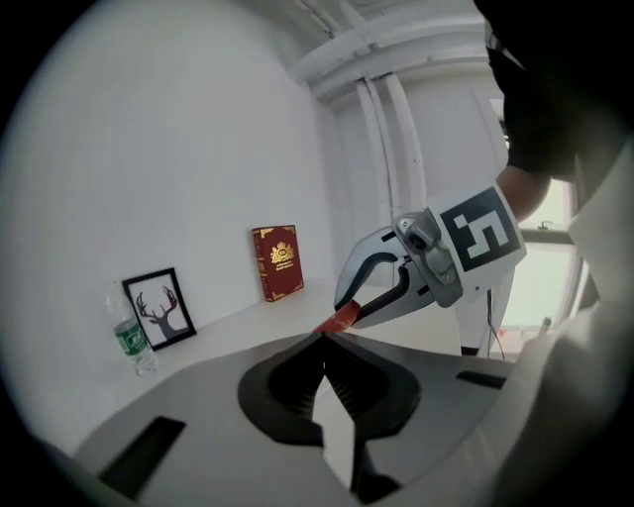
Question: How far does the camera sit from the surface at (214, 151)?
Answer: About 36.9 centimeters.

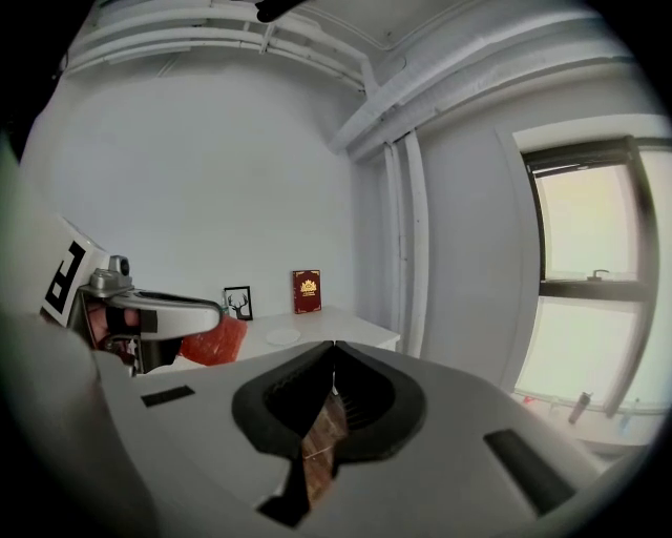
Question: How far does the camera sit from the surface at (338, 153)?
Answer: About 115.4 centimeters.

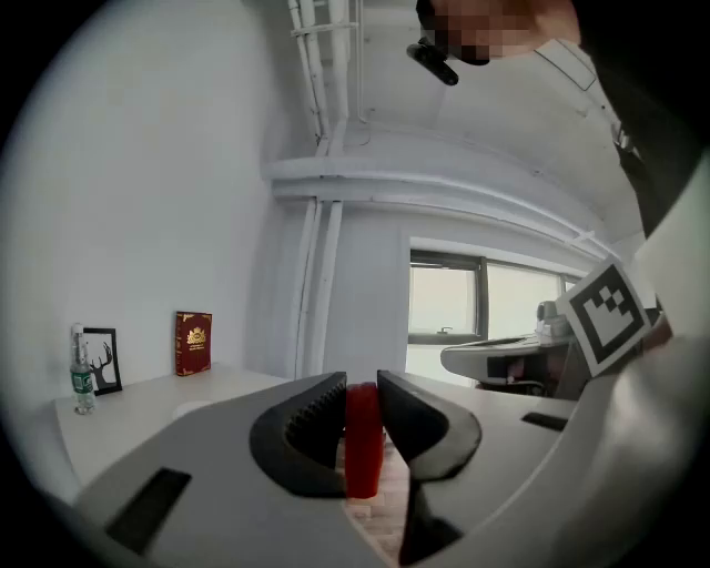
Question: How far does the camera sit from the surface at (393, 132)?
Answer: About 140.4 centimeters.

